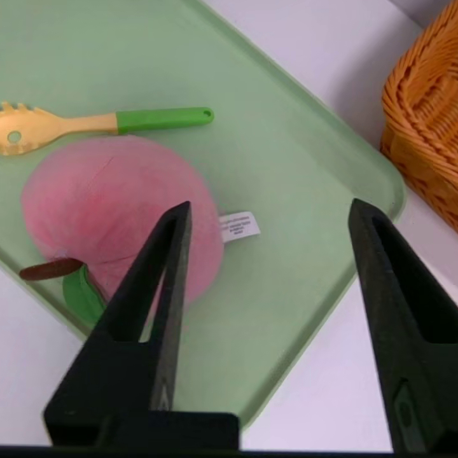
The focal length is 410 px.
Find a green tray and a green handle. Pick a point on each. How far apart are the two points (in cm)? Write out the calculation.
Green tray: pixel (81, 58), depth ≈ 33.4 cm
Green handle: pixel (143, 119), depth ≈ 31.7 cm
Gap in the image plane ≈ 7.8 cm
Depth gap = 33.4 - 31.7 = 1.7 cm
Straight-line distance = √(gap in the image plane² + depth gap²) = √(7.8² + 1.7²) = 8.0 cm
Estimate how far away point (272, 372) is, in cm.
30.0
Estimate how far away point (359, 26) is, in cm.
40.6
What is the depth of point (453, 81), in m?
0.397
